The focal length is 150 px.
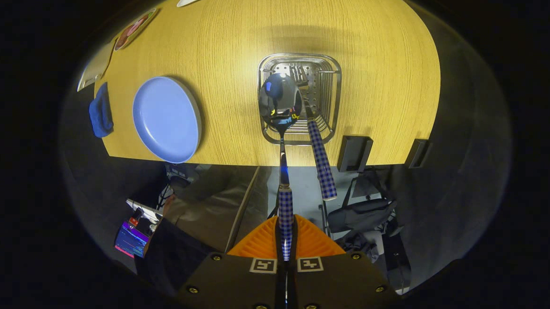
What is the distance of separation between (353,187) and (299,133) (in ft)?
3.71

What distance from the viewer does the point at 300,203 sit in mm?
1446

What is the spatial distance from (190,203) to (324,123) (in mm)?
422

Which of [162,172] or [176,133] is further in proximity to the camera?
[162,172]

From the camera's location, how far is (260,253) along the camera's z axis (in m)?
0.08

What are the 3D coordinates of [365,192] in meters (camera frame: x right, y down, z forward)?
(0.772, 0.377, 1.132)

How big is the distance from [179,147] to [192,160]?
0.05m

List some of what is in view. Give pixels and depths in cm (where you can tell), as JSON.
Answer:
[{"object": "wooden tabletop", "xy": [246, 32]}, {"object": "blue cloth", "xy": [100, 112]}, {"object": "spoon", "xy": [284, 169]}, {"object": "fork", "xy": [320, 157], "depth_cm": 14.2}, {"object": "round blue plate", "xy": [167, 119], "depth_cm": 27.5}, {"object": "wire cutlery holder", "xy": [314, 93]}]

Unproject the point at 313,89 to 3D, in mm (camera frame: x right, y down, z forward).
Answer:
(58, -117, 216)

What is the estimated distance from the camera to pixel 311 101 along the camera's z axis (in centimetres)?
22.8

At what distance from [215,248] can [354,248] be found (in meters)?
0.87

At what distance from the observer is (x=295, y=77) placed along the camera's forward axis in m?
0.21

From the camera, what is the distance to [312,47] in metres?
0.18

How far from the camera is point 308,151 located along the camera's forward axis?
0.29m

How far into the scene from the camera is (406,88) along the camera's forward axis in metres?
0.18

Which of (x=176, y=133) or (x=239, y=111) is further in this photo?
(x=176, y=133)

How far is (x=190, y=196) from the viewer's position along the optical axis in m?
0.43

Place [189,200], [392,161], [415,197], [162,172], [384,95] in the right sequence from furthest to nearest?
[162,172]
[415,197]
[189,200]
[392,161]
[384,95]
